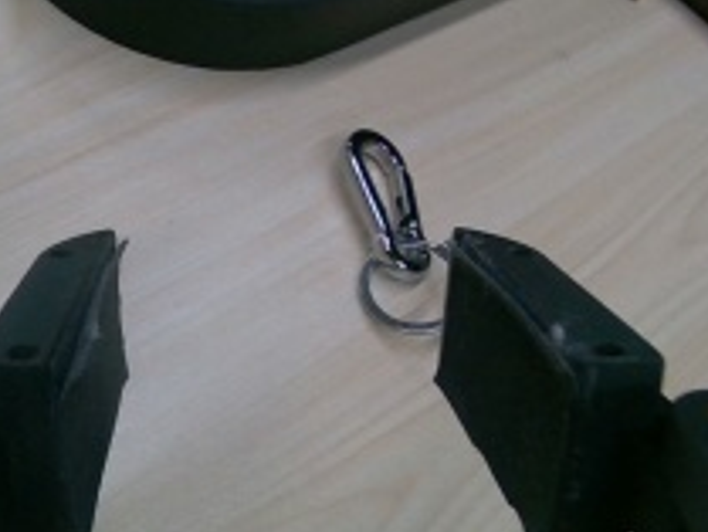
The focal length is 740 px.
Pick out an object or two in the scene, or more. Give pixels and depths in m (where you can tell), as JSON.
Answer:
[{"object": "keyring", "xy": [384, 198]}, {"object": "tray wall", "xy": [208, 15], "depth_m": 0.206}]

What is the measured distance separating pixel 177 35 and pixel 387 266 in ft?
0.30

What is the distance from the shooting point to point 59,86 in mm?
202

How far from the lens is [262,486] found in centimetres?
17.5

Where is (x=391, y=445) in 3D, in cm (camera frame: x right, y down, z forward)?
(0.8, 4.5, 19.3)

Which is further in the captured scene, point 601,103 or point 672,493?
point 601,103

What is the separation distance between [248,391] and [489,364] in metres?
0.10

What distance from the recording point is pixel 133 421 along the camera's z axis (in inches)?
6.65

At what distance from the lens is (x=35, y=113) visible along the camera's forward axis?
0.20 m

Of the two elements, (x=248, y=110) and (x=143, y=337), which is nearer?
(x=143, y=337)

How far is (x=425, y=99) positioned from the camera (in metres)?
0.26

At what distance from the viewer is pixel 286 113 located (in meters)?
0.23

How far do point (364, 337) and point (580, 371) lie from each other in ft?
0.42

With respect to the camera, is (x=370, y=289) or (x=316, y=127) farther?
(x=316, y=127)

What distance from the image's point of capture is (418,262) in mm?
217

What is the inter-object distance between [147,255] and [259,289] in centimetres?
3.1

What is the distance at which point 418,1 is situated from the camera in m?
0.26

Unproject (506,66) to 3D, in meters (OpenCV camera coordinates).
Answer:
(0.054, -0.073, 0.279)
